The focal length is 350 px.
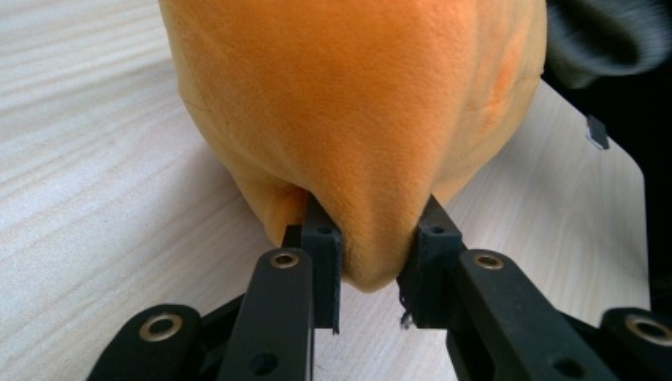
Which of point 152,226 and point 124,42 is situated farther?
point 124,42

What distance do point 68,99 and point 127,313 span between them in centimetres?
9.0

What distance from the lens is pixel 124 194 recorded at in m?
0.126

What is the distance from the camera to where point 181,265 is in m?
0.121

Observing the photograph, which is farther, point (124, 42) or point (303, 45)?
point (124, 42)

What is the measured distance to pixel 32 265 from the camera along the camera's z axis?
103 mm

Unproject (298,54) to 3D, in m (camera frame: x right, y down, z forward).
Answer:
(-0.008, -0.031, 0.078)

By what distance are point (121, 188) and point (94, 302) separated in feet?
0.136

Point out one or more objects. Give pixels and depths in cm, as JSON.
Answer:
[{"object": "soft orange plush cloth", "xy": [357, 119], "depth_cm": 7.1}]

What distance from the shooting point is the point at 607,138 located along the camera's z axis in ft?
1.161

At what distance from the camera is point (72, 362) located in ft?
0.314

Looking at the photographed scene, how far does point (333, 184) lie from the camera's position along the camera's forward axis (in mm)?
78

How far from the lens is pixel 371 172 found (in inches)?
2.99

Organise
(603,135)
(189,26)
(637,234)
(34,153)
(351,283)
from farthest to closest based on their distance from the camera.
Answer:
(603,135), (637,234), (34,153), (351,283), (189,26)

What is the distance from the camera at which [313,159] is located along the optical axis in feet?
0.251

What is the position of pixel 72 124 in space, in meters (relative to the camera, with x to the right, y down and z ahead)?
(-0.101, -0.025, 0.131)

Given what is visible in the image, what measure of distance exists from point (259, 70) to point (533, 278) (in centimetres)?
18.9
